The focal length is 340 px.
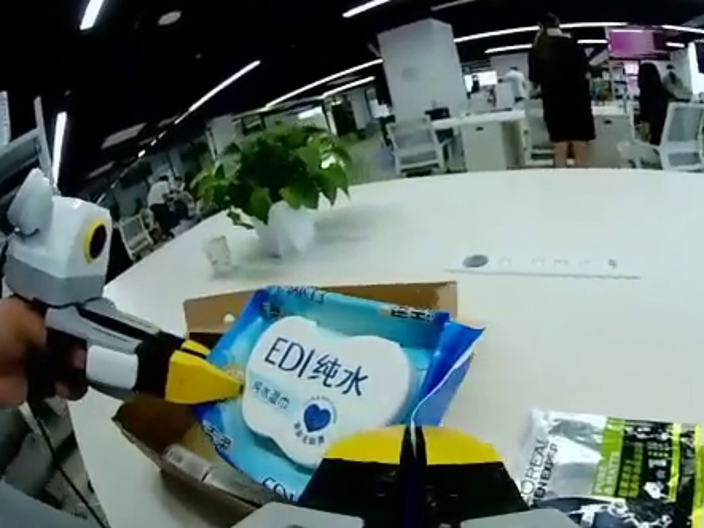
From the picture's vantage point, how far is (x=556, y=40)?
68.81 inches

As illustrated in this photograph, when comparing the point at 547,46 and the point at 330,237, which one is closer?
the point at 330,237

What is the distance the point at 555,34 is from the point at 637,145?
3.522ft

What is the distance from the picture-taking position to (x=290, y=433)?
146mm

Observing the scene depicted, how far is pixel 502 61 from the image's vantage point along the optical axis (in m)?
4.783

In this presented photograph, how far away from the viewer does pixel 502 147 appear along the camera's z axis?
107.05 inches

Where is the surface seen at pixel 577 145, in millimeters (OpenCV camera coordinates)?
(1737, -966, 2109)

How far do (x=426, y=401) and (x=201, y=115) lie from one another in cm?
683.6

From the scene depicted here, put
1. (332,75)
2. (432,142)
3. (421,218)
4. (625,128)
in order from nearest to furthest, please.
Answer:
(421,218) < (625,128) < (432,142) < (332,75)

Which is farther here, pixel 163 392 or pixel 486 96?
pixel 486 96

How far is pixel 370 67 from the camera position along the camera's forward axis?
5180 millimetres

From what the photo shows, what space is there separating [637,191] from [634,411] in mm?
621

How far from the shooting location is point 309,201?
2.322 ft

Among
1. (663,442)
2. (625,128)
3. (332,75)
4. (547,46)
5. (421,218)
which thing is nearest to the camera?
(663,442)

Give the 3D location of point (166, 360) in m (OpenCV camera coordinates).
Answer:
(-0.107, 0.052, 0.165)

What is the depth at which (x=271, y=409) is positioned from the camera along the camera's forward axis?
0.532 ft

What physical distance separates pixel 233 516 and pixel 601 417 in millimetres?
331

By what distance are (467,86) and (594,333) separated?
5.923m

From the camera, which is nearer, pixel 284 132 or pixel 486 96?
pixel 284 132

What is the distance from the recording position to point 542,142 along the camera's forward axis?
2491mm

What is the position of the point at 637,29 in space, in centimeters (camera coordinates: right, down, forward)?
(236.2, -214.0, 158.2)

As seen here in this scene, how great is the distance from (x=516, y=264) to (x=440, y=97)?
17.505 feet

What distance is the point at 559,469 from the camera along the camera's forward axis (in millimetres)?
180
